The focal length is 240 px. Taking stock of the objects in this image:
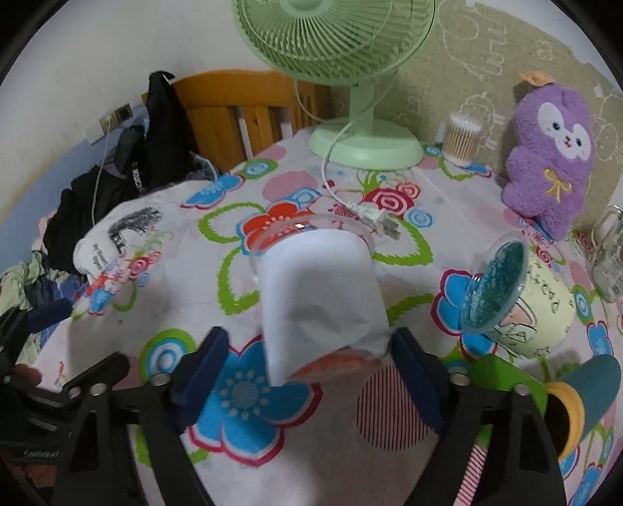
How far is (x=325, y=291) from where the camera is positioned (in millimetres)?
101

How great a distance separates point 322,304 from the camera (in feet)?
0.321

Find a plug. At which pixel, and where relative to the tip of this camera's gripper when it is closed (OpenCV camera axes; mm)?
[378, 217], offset (56, -77, 61)

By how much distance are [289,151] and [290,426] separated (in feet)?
1.081

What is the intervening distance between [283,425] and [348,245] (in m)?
0.110

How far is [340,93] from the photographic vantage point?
1.204 ft

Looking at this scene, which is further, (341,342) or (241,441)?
(241,441)

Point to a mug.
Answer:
[545,311]

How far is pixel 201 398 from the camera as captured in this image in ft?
0.245

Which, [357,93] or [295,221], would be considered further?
[357,93]

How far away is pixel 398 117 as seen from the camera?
338mm

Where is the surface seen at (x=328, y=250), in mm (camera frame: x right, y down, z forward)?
(9, -8, 111)

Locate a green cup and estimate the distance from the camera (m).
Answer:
(502,373), 0.082 m

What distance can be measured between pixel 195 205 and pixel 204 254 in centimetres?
8.7

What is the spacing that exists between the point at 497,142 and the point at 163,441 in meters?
0.461

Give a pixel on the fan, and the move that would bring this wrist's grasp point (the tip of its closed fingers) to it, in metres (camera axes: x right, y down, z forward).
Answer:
[365, 144], offset (0.073, -0.197, 0.152)

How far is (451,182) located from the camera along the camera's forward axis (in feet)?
0.852

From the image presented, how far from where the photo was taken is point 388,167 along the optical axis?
274 millimetres

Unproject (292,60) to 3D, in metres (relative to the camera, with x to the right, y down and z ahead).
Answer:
(-0.018, -0.214, 0.179)

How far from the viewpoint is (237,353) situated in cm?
14.9
